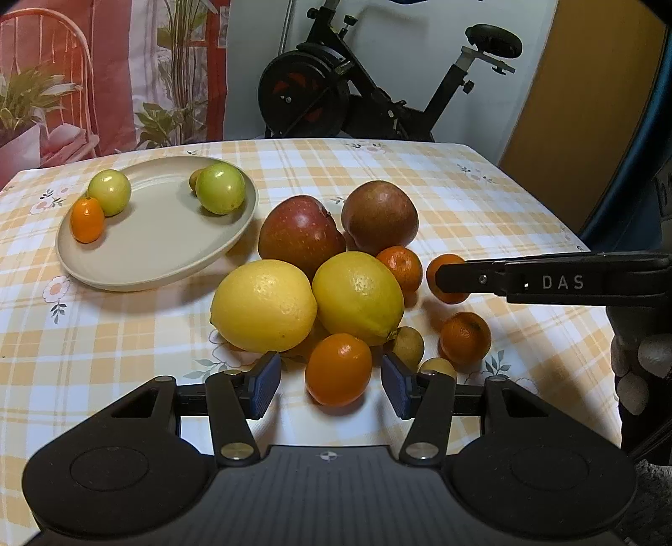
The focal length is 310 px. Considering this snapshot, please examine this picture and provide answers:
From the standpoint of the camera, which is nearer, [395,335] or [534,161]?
[395,335]

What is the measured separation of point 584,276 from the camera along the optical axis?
9.8 cm

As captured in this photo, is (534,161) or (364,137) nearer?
(534,161)

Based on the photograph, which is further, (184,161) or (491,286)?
(184,161)

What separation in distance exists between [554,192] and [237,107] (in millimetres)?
1389

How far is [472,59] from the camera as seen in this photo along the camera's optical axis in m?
0.80

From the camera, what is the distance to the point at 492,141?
1.18m

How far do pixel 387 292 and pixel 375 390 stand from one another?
0.06 meters

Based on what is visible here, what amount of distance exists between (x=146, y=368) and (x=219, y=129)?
100.0 cm

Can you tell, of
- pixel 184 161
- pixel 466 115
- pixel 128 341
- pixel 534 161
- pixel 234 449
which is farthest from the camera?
pixel 466 115

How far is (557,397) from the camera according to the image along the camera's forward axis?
0.20m

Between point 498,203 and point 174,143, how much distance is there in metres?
0.83

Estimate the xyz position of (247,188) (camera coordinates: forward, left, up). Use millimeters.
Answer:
(283, 78, 91)

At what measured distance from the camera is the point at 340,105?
3.813 ft

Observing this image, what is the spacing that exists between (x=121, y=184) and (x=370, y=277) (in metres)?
0.25

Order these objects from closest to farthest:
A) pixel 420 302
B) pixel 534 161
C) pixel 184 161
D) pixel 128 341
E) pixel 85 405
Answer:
1. pixel 85 405
2. pixel 128 341
3. pixel 420 302
4. pixel 184 161
5. pixel 534 161

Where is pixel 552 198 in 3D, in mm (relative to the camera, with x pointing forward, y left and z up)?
(688, -623, 241)

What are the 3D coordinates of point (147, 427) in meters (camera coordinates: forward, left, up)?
(0.062, 0.044, -0.035)

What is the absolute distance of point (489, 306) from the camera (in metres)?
0.25

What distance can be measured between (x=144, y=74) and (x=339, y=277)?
764 mm

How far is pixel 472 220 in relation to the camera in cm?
35.1

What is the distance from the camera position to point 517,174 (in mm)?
720

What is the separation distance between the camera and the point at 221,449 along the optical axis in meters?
0.06
